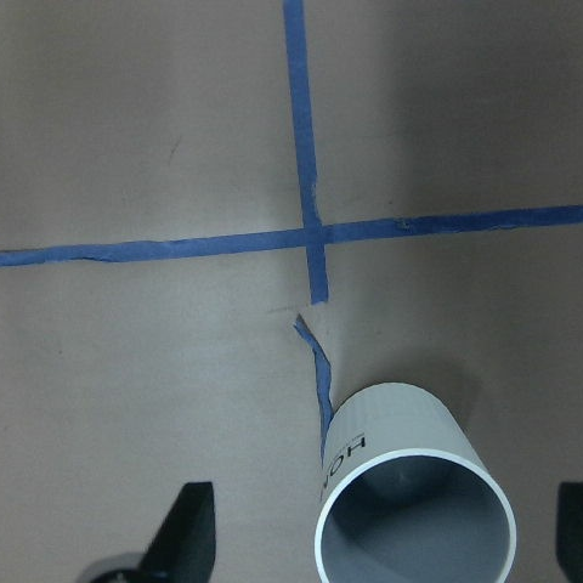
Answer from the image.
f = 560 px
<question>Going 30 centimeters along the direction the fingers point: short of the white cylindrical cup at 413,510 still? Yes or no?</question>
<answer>no</answer>
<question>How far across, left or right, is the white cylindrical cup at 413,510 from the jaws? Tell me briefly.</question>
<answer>Just about 2.8 centimeters right.</answer>
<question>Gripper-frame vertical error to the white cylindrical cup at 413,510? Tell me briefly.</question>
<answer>Shift 7.9 centimeters down.</answer>
